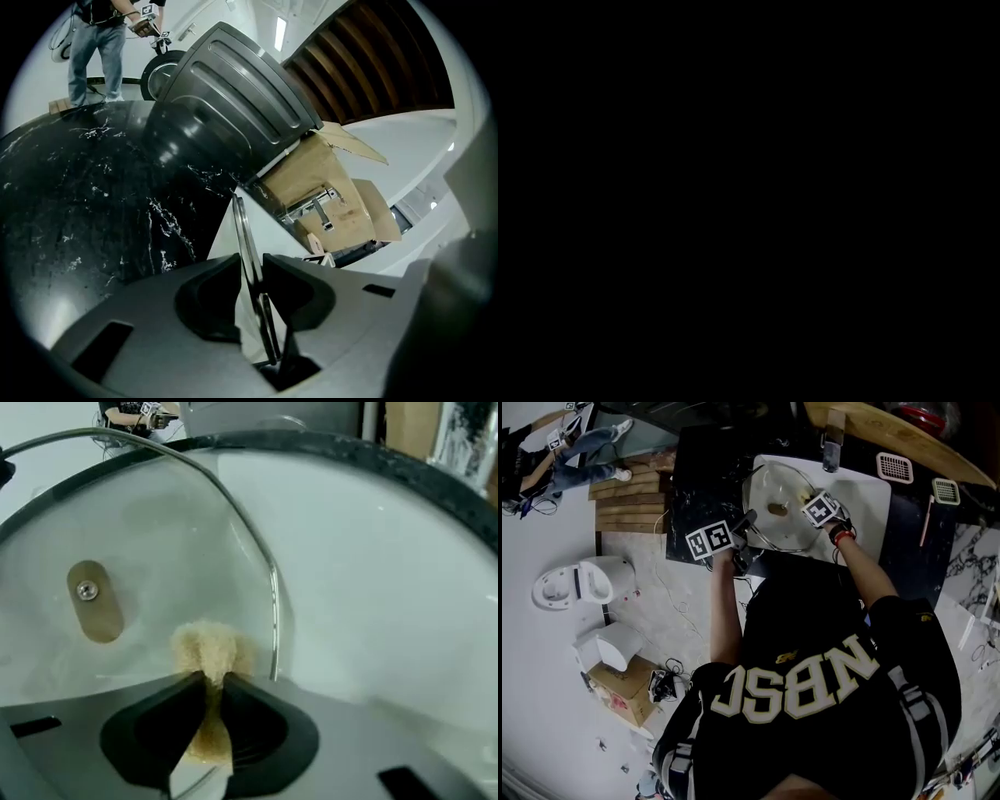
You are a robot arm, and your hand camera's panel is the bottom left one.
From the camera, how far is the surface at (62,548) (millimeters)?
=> about 90 mm
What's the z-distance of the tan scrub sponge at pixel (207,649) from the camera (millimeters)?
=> about 105 mm
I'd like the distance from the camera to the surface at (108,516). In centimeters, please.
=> about 11.2 cm
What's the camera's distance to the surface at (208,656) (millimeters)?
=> about 104 mm
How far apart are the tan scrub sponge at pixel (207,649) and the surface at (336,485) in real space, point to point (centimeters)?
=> about 13.4 cm
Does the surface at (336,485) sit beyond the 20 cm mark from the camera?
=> no
